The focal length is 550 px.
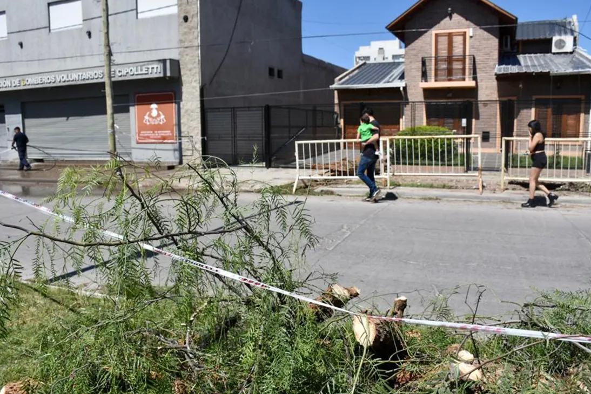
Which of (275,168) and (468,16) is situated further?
(468,16)

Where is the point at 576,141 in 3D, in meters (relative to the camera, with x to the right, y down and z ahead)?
(6.17, -1.21, 12.06)

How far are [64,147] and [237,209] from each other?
980 inches

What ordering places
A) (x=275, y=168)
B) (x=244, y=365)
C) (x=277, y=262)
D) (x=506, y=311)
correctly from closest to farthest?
(x=244, y=365) → (x=277, y=262) → (x=506, y=311) → (x=275, y=168)

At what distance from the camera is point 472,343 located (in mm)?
3136

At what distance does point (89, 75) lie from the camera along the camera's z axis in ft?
74.9

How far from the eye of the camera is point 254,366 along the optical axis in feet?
8.44

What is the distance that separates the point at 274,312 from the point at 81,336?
1.00 meters

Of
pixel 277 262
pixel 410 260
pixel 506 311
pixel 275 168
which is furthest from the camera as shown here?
pixel 275 168

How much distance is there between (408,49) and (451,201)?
16432 mm

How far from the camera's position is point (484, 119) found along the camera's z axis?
24715 mm

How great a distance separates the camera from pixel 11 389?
3.17 m

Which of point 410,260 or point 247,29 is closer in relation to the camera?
point 410,260

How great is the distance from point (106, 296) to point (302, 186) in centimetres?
1065

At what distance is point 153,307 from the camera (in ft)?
11.4

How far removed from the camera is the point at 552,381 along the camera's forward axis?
2554 millimetres

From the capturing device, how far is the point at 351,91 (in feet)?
91.4

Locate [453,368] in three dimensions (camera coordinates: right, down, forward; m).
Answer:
(0.77, 0.84, 2.67)

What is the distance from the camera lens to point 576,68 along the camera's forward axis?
23289 mm

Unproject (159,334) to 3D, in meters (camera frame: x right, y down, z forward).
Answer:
(-0.74, 0.75, 2.96)

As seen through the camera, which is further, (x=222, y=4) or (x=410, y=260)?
(x=222, y=4)

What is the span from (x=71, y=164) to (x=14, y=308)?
66.2 feet

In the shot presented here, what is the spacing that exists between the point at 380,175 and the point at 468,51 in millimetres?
14789
